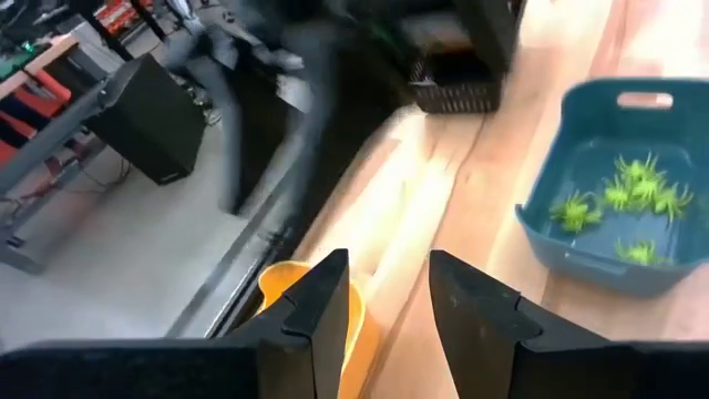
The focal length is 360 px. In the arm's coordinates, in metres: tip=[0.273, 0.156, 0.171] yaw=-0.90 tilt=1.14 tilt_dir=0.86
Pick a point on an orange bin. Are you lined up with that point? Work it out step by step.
Orange bin: at (281, 277)
Where the gripper would land if lowered straight down: below the image
Offset right in the image ≈ -0.127 m
Offset up in the image ≈ 0.094 m
Image right, in the arm's axes = (cos(yaw), sin(yaw)) = (cos(-0.90), sin(-0.90)) = (0.622, -0.783)
Image up, in the arm's axes = (-sin(yaw), cos(yaw)) = (0.783, 0.622)
Move = offset right * image right + offset up * image up = -0.127 * (0.622, -0.783) + 0.094 * (0.783, 0.622) = (-0.005, 0.158) m
New position = tip + move = (0.273, 0.156) + (-0.005, 0.158) = (0.268, 0.314) m
Length of the move = sqrt((-0.005)^2 + 0.158^2) = 0.158 m
Lined up (within 0.02 m)? 0.158 >= 0.02, so no
